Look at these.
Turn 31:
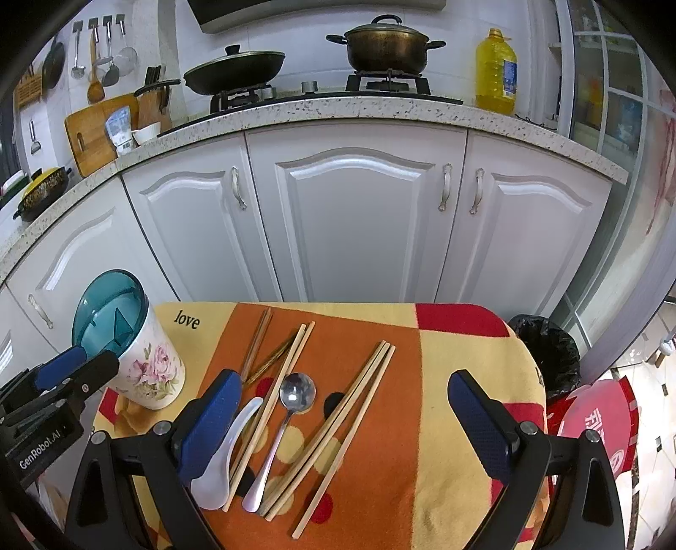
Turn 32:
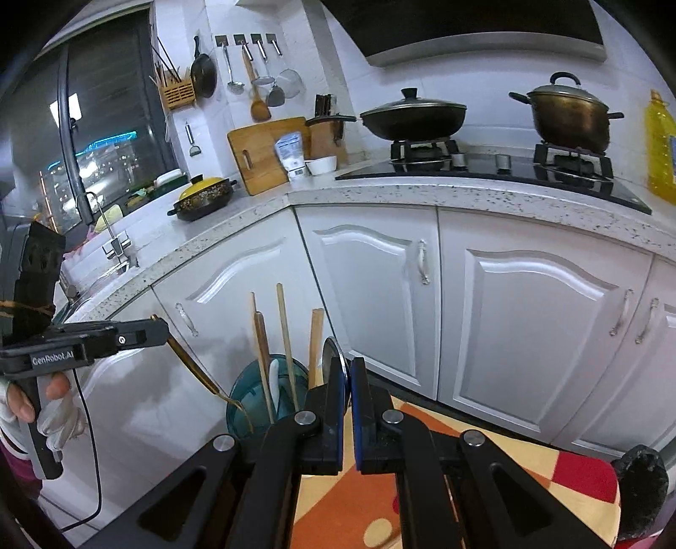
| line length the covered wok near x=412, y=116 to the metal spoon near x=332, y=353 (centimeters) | 66.0 |
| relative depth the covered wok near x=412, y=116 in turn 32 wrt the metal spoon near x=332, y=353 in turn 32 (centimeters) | 39.7 |
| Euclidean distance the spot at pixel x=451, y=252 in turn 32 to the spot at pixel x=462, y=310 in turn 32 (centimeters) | 14.3 |
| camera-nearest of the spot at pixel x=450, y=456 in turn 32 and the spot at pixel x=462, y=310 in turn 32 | spot at pixel x=450, y=456 in turn 32 |
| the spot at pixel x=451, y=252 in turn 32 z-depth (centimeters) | 49.2 |
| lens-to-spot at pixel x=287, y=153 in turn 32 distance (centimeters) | 88.7 |
